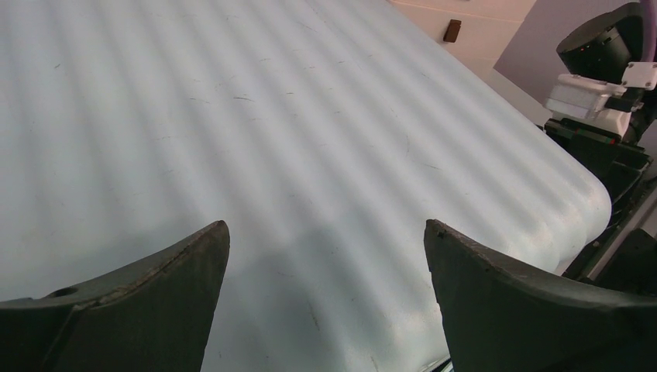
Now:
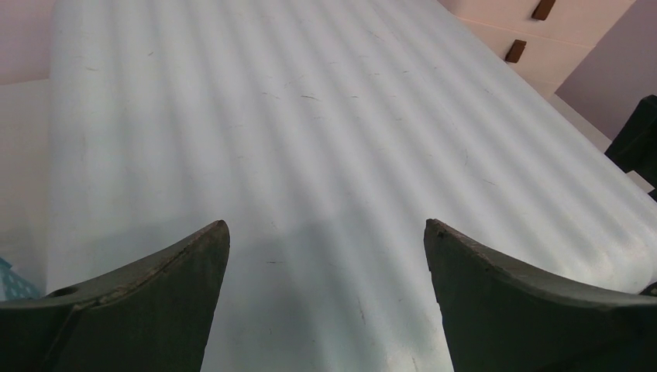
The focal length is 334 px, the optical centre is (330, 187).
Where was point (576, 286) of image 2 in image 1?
on the gripper
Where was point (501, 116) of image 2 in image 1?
[439, 98]
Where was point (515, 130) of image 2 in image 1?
[453, 111]
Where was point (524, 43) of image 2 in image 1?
[459, 23]
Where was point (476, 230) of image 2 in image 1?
[422, 216]
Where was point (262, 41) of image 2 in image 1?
[186, 41]
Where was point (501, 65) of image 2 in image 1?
[436, 47]
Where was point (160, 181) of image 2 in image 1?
[81, 208]
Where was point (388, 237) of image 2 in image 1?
[336, 235]
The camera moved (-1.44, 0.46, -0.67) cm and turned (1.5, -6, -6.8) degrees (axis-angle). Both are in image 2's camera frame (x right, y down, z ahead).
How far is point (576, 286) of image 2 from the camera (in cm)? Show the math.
Same point in image 1: it moves with the camera, so can't triangulate
Depth by eye ≈ 7.5 cm
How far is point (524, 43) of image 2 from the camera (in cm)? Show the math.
Same point in image 1: (459, 23)
Lens distortion: small
Corrected for the turn = (459, 23) rotated by (-1.5, 6, 6.8) degrees = (518, 45)
Parallax in x = 518 - 524 = -6 px, too small to triangulate
Depth by eye ≈ 56.6 cm
